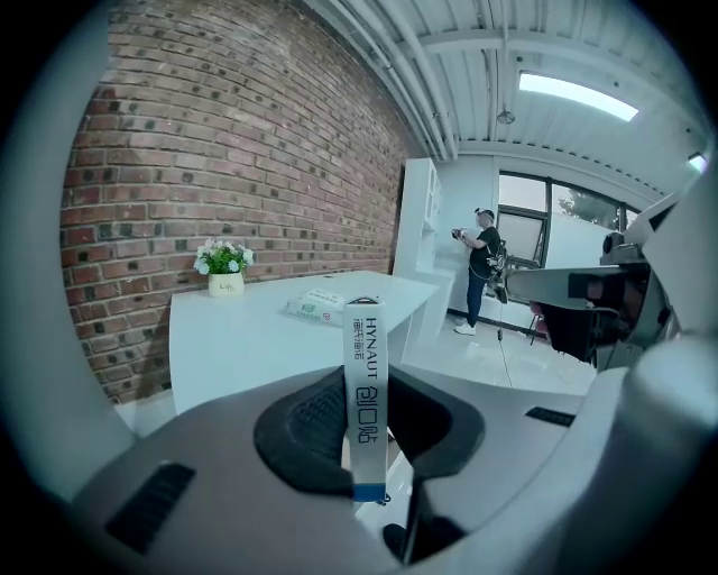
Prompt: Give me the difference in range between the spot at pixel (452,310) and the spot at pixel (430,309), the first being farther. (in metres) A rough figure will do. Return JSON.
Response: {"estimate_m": 1.0}

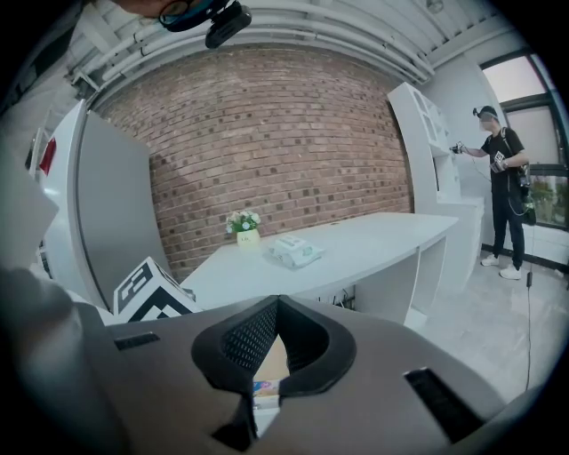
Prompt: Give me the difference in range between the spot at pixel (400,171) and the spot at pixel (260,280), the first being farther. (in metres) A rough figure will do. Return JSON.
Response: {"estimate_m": 0.7}

